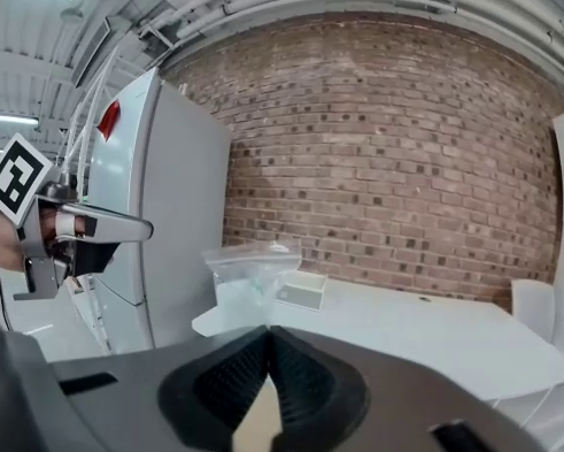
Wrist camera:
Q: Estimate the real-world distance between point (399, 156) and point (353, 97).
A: approximately 396 mm
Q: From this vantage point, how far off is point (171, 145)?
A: approximately 570 mm
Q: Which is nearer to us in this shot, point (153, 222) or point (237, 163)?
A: point (153, 222)
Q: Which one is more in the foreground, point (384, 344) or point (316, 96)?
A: point (384, 344)
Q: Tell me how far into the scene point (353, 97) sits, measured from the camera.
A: approximately 793 mm
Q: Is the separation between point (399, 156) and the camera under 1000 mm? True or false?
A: true
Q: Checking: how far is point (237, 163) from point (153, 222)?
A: approximately 622 mm
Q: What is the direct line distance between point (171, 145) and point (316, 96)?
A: approximately 784 mm
